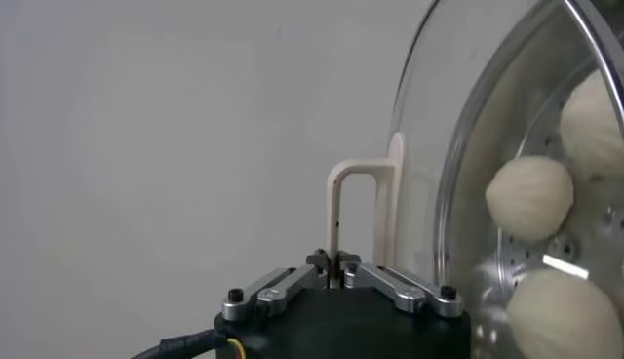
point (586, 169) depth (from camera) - 0.224 m
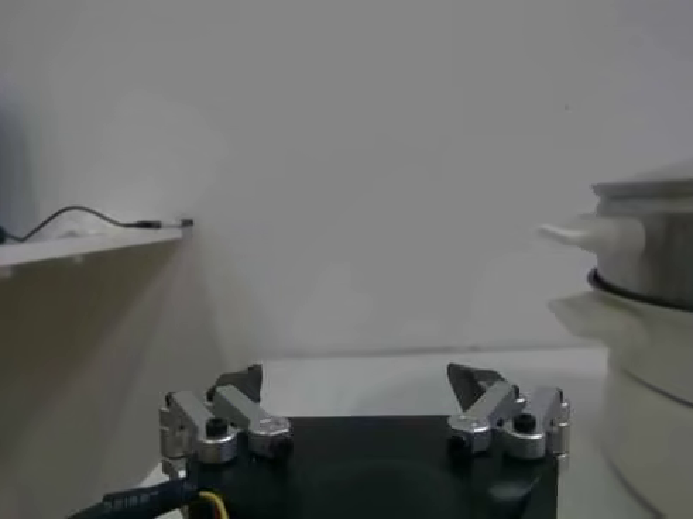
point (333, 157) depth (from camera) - 0.648 m
